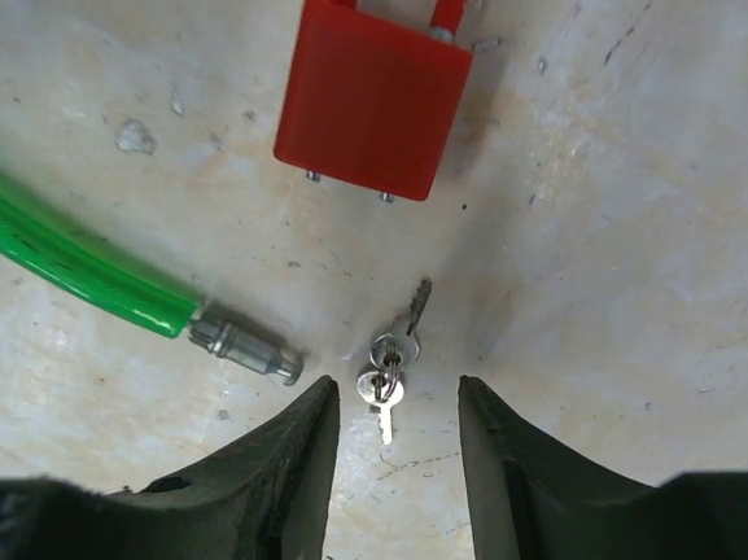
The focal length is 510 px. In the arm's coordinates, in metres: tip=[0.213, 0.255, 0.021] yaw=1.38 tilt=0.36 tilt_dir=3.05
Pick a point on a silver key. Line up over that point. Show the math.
Silver key: at (367, 383)
Spot straight below the gripper: (403, 368)
Offset right in the image ~ -0.011 m
Offset up in the image ~ -0.006 m
Image right, in the arm's axes = (cos(yaw), sin(yaw)) = (cos(1.38), sin(1.38)) = (0.190, 0.982)
Image up, in the arm's axes = (-sin(yaw), cos(yaw)) = (-0.982, 0.190)
Move = offset right * image right + offset up * image up = -0.011 * (0.190, 0.982) + (-0.006) * (-0.982, 0.190) = (0.004, -0.012) m
Goal = tip + move = (0.213, 0.255) + (0.004, -0.012) = (0.217, 0.243) m
Length of the move = sqrt(0.004**2 + (-0.012)**2) = 0.013 m
Lined up to begin with (within 0.02 m)? 0.013 < 0.02, so yes
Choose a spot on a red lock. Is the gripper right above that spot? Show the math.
Red lock: at (376, 84)
Spot straight below the gripper: (403, 368)
Offset right in the image ~ -0.004 m
Offset up in the image ~ 0.082 m
Image right, in the arm's axes = (cos(yaw), sin(yaw)) = (cos(1.38), sin(1.38)) = (0.190, 0.982)
Image up, in the arm's axes = (-sin(yaw), cos(yaw)) = (-0.982, 0.190)
Move = offset right * image right + offset up * image up = -0.004 * (0.190, 0.982) + 0.082 * (-0.982, 0.190) = (-0.081, 0.012) m
Goal = tip + move = (0.213, 0.255) + (-0.081, 0.012) = (0.132, 0.267) m
Length of the move = sqrt((-0.081)**2 + 0.012**2) = 0.082 m
Lined up (within 0.02 m)? 0.082 >= 0.02, so no
